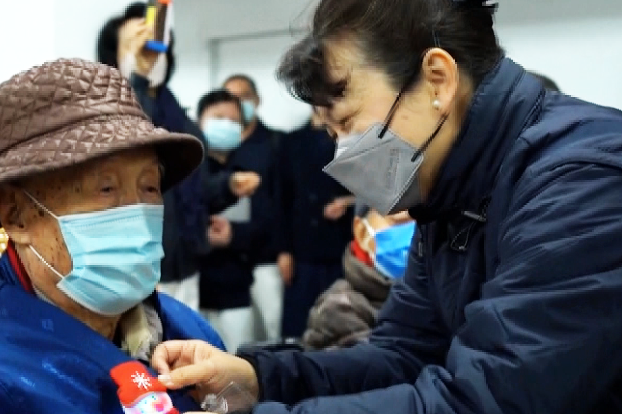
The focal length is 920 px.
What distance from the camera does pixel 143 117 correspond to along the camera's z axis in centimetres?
136

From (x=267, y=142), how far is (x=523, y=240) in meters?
3.95

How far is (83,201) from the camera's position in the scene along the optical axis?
1.28 m

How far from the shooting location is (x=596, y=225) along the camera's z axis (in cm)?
103

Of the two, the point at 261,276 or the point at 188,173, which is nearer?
the point at 188,173

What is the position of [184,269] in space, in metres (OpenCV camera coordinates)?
(-0.47, 0.23, 3.46)

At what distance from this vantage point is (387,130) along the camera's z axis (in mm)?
1269

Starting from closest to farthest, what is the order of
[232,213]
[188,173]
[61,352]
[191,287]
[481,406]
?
[481,406] → [61,352] → [188,173] → [191,287] → [232,213]

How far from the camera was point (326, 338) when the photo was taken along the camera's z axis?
263 cm

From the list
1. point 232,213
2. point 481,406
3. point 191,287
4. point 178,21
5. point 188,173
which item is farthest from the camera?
point 178,21

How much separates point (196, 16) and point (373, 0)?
5.38 metres

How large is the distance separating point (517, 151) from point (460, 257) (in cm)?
22

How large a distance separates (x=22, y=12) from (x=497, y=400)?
223 cm

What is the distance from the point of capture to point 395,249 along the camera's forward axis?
265cm

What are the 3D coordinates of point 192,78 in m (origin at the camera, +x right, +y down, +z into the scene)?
(-0.83, -0.90, 6.50)

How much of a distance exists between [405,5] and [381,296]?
1.52 m

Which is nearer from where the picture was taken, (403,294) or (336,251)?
(403,294)

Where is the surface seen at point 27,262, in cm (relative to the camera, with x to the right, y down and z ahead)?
(-40, 8, 131)

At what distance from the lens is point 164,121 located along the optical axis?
3.09 meters

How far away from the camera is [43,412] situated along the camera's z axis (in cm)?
116

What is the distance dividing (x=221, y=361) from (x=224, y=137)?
3055 millimetres

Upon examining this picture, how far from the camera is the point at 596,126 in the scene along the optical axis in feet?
3.78

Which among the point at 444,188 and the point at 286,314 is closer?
the point at 444,188
